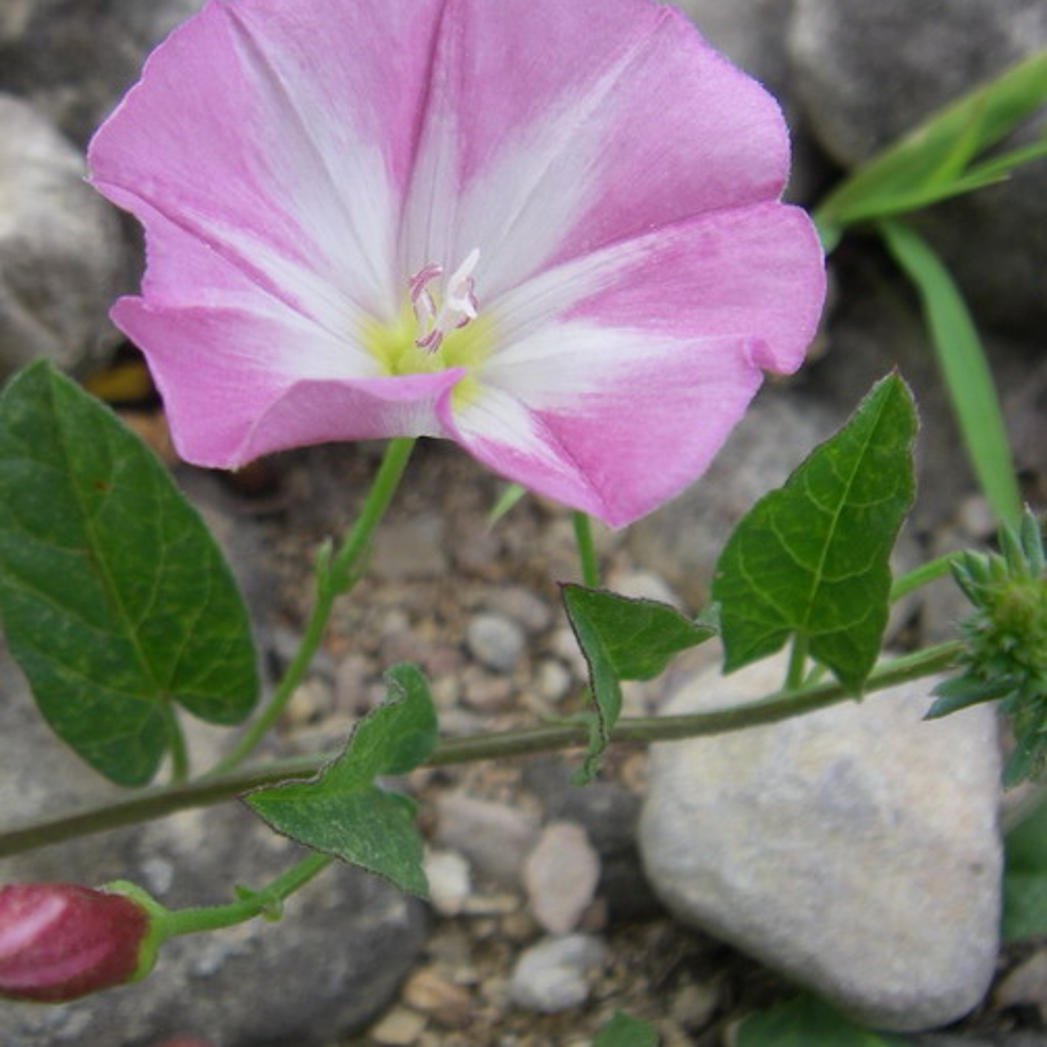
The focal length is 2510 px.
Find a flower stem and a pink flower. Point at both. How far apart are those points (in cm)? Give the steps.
Flower stem: pixel (325, 595), depth ~ 10.7 cm
Pink flower: pixel (458, 223), depth ~ 10.5 cm
Offset across the image ~ 1.7 cm
Depth offset = 10.7 - 10.5 = 0.2 cm
Distance = sqrt(offset across the image**2 + depth offset**2) = sqrt(1.7**2 + 0.2**2) = 1.7 cm
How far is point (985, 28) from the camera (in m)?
0.142
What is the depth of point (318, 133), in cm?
10.1
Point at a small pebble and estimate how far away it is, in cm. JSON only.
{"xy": [561, 875], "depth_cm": 12.5}
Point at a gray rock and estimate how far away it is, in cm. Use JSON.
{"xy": [840, 844], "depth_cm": 11.9}
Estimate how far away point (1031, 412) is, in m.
0.143
